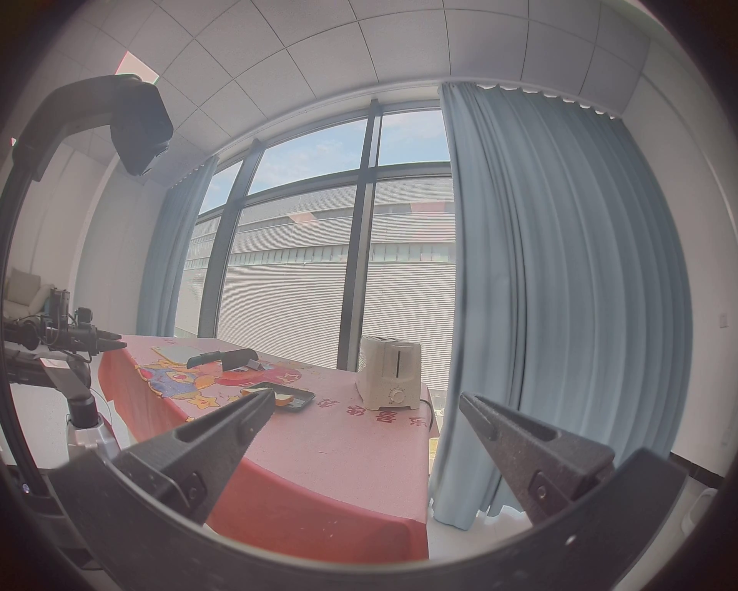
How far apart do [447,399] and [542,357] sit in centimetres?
46.7

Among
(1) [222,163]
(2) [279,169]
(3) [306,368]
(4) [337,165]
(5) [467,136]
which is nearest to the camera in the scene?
(3) [306,368]

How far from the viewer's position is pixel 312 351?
1245mm

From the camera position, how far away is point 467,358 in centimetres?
75.8

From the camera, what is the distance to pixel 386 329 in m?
1.14

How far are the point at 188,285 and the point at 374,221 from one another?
2.22 meters

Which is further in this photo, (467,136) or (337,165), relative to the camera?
(337,165)

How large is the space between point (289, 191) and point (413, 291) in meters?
1.33

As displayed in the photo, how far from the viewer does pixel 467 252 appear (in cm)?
83.9

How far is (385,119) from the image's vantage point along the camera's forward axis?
4.670 feet

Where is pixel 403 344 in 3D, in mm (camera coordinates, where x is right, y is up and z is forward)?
(82, -116, 450)

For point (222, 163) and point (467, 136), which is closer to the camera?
point (467, 136)

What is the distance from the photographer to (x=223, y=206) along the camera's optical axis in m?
1.81

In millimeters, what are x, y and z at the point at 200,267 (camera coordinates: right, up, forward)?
(-1834, 301, 1771)

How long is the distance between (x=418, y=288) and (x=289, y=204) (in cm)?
128.1

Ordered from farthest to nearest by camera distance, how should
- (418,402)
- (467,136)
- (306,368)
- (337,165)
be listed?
(337,165)
(467,136)
(306,368)
(418,402)

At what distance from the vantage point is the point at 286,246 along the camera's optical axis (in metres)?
1.46

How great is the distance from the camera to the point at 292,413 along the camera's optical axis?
35.1 centimetres

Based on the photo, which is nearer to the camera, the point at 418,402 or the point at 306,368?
the point at 418,402

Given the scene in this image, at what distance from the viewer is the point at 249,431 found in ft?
0.23

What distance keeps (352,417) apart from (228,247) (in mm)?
2041

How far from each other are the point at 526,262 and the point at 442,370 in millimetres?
687

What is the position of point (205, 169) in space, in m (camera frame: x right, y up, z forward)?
(-2.141, 1.648, 1.876)
